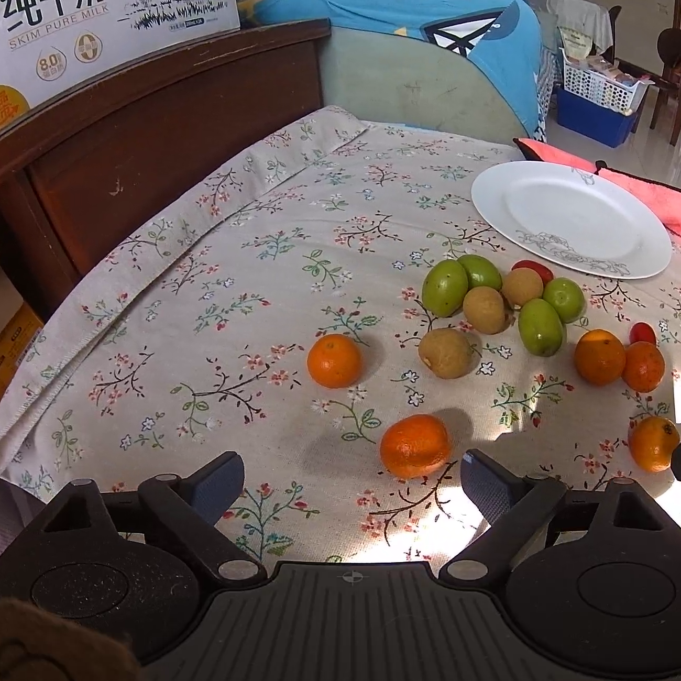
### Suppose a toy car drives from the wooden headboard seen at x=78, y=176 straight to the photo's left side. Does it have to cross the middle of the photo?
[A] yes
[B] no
[B] no

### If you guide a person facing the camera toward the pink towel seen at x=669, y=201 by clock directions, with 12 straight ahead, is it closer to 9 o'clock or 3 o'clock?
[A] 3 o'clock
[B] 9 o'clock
[B] 9 o'clock

